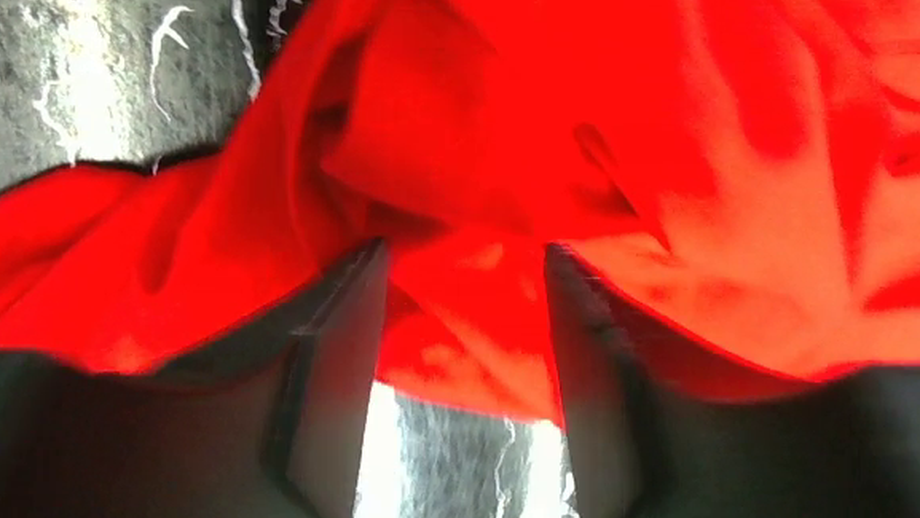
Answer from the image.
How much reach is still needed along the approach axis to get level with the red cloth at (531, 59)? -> Around 1.0in to go.
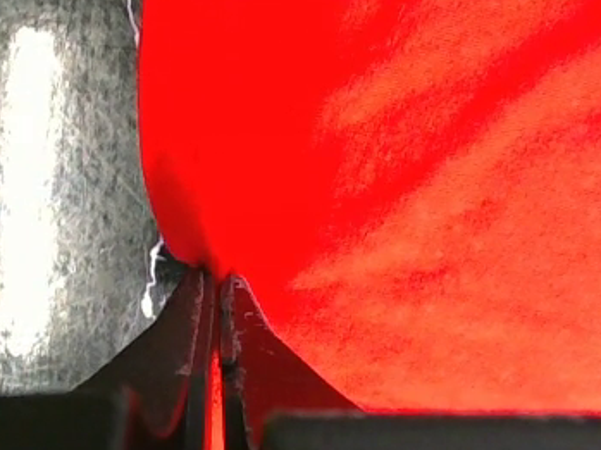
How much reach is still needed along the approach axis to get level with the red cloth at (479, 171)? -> Around 0.7in to go.
